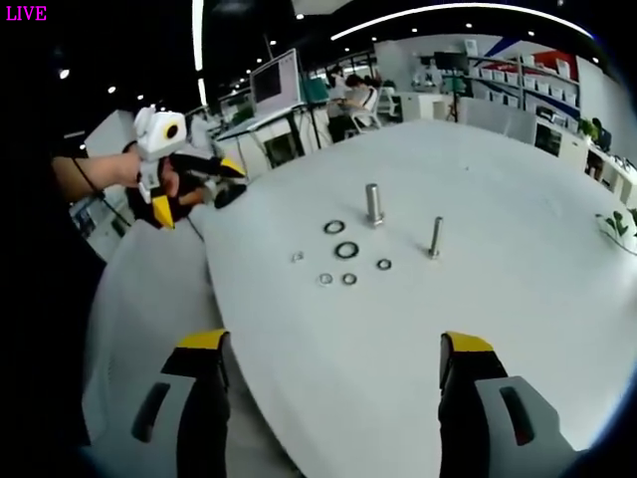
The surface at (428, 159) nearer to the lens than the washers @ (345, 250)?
no

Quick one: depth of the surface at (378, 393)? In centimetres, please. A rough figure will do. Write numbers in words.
fifteen centimetres

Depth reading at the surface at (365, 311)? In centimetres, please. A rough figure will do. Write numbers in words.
twenty-two centimetres

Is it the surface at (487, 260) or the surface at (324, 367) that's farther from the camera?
the surface at (487, 260)

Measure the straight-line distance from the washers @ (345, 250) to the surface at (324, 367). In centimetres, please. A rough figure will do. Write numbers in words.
sixteen centimetres

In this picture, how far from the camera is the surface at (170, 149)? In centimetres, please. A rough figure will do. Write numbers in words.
twenty-three centimetres

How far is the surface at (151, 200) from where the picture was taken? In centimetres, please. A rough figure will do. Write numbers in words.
twenty centimetres

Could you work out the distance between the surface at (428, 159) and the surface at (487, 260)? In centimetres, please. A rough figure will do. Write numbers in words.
thirty-seven centimetres

